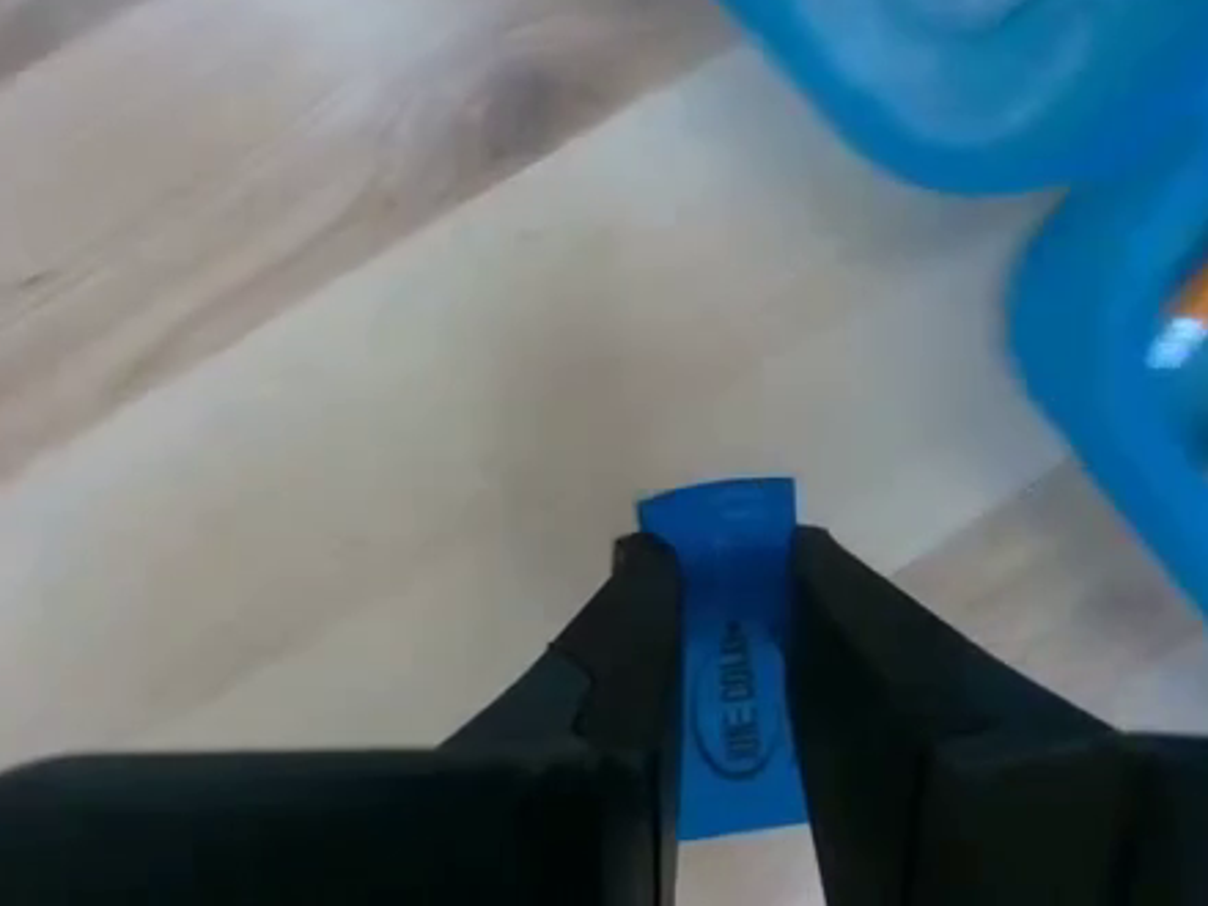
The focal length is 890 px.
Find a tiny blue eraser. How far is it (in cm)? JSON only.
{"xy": [715, 638], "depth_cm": 10.3}
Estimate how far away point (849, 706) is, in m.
0.075
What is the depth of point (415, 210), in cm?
13.2
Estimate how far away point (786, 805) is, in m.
0.105
